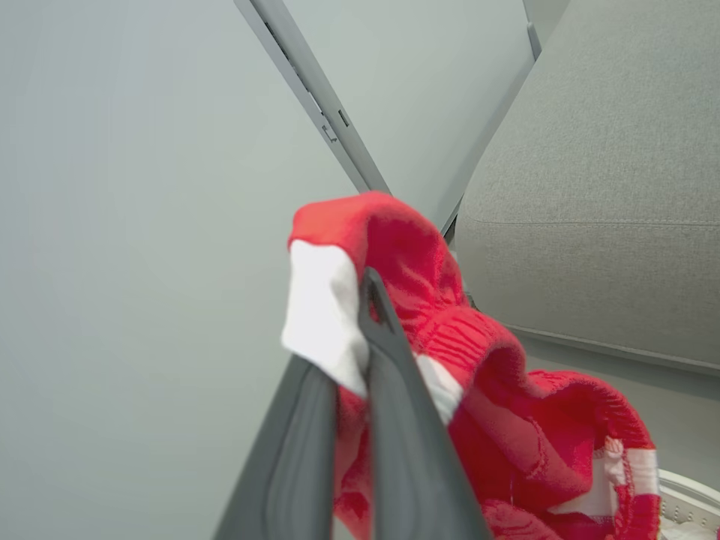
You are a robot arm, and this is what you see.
**camera to the surface at (648, 27) distance pls
(A) 1034 mm
(B) 1806 mm
(C) 339 mm
(D) 593 mm**
D

**When you look at this photo, can you tell me which of the two, the surface at (73, 103) or the surface at (144, 449), is positioned farther away from the camera that took it?
(A) the surface at (73, 103)
(B) the surface at (144, 449)**
B

**Let me check the distance from the surface at (73, 103) to the surface at (648, 27).
(A) 102 mm
(B) 425 mm
(C) 870 mm
(D) 208 mm**
C

**Estimate how far from the lens the surface at (544, 68) is.
(A) 707 mm
(B) 369 mm**
A

**Need to know how much deeper the surface at (676, 367) is than the surface at (48, 394).
(A) 120 mm
(B) 74 mm**
A

**the depth at the surface at (83, 237)?
(A) 2825 mm
(B) 795 mm
(C) 1498 mm
(D) 421 mm**
D

